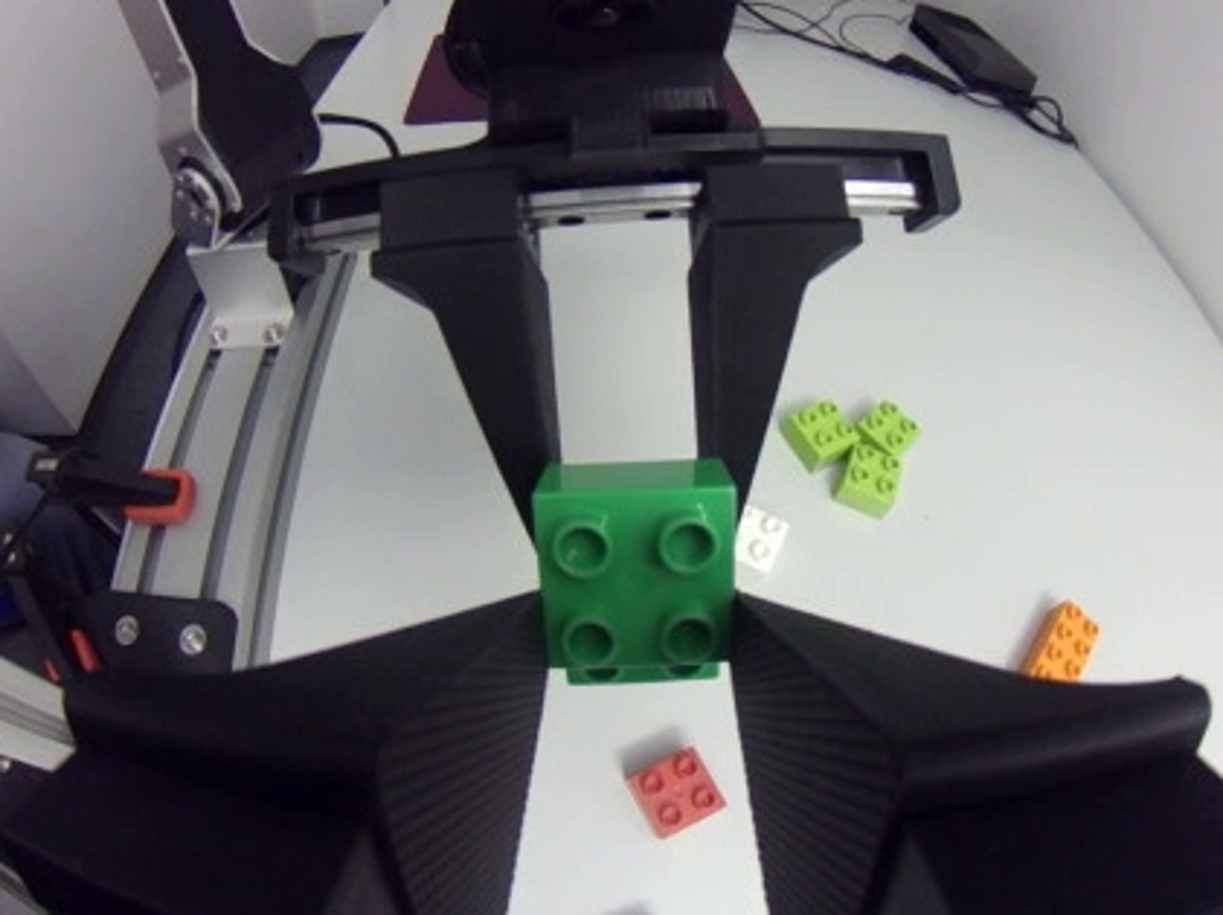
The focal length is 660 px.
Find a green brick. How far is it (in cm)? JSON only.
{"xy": [637, 567], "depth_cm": 10.9}
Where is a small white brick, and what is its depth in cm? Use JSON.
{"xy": [762, 544], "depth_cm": 31.9}
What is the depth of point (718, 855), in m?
0.25
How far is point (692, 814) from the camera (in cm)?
24.3
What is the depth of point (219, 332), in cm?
32.8
